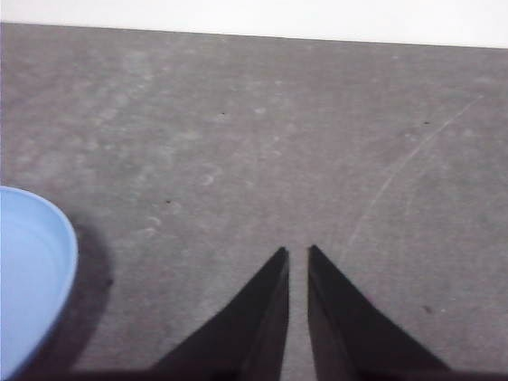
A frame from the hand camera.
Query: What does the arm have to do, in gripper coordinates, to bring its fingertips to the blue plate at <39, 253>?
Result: 0.166 meters left; 0.077 meters down; 0.120 meters forward
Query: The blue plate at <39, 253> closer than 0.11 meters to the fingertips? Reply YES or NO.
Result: NO
